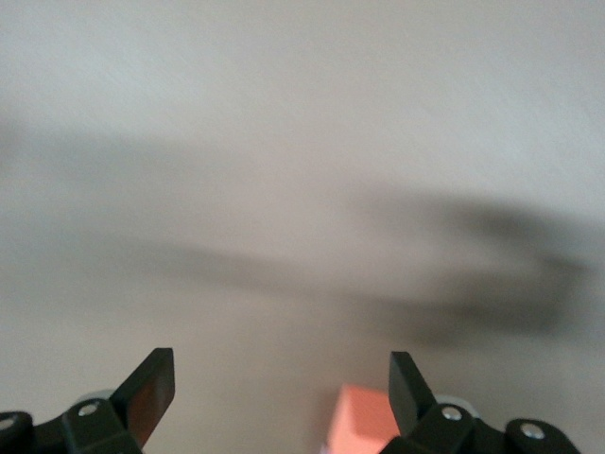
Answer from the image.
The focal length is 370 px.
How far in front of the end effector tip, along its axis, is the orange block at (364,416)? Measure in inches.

3.3

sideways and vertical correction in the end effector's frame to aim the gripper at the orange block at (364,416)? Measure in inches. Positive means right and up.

[2.0, -2.9]

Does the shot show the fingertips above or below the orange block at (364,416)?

above

